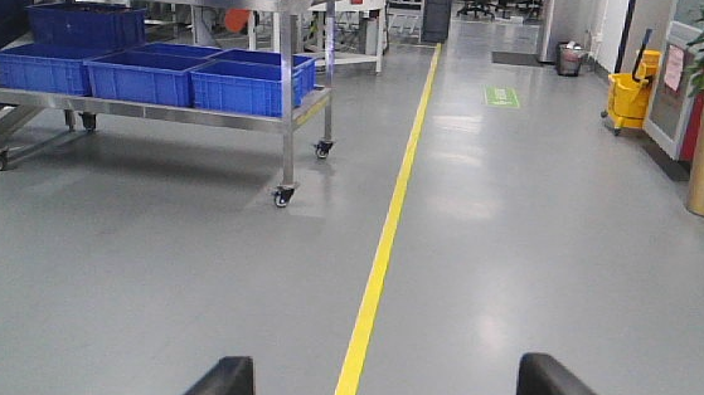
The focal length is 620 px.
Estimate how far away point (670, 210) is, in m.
3.181
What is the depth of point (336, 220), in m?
2.755
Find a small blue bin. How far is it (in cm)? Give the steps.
Pixel: (127, 76)
Edges: (89, 71), (190, 82)
Size in pixels = √((190 − 89)² + (82 − 71)²) = 102 px
Actual size ≈ 46.3 cm
Depth = focal length × actual size / size in pixels = 620 × 46.3 / 102 = 281.4 cm
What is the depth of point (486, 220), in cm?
288.3
